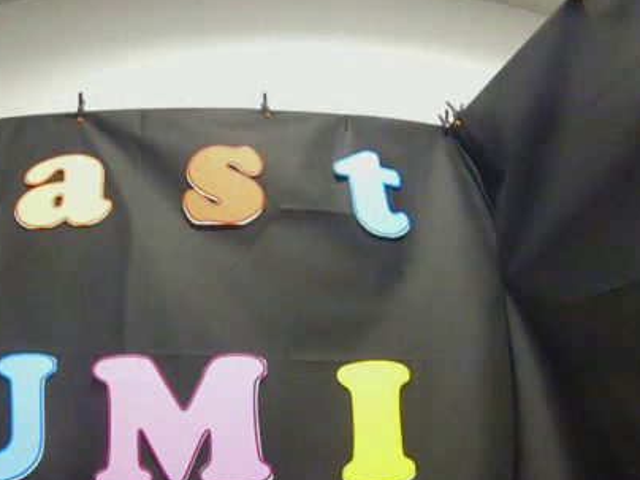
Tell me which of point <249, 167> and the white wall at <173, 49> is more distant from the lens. white wall at <173, 49>
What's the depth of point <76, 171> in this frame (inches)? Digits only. 48
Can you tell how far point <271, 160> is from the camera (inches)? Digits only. 54
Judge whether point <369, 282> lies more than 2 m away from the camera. no
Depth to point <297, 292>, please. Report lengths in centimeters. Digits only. 117
